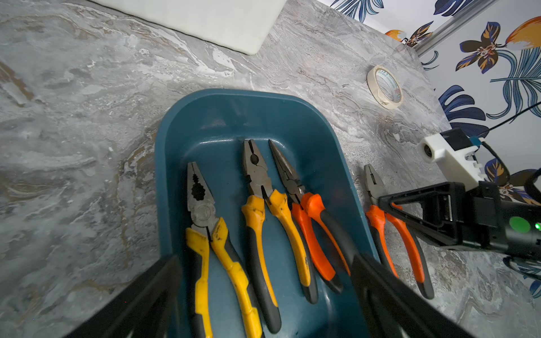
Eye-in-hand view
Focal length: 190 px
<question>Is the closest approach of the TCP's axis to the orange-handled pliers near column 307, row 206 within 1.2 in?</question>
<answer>nope</answer>
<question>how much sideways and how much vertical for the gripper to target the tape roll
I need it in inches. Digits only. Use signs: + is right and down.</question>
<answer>+9.1, -1.3</answer>
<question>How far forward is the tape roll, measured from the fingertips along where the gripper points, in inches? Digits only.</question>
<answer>13.2</answer>
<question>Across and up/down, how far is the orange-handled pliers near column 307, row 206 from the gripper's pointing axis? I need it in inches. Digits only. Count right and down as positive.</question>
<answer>+1.6, +1.4</answer>
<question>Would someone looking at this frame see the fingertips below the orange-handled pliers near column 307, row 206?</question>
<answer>yep</answer>
